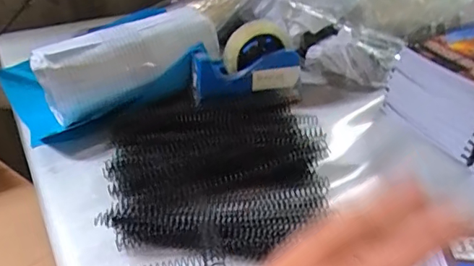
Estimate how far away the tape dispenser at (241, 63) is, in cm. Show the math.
Endpoints: (192, 77), (299, 56)
Physical size ≈ 15.7 cm
Size in pixels = √((299 - 192)² + (77 - 56)²) = 109 px
Focal length ≈ 480 px
Distance from the camera = focal length · physical size / size in pixels = 480 · 15.7 / 109 = 69.1 cm
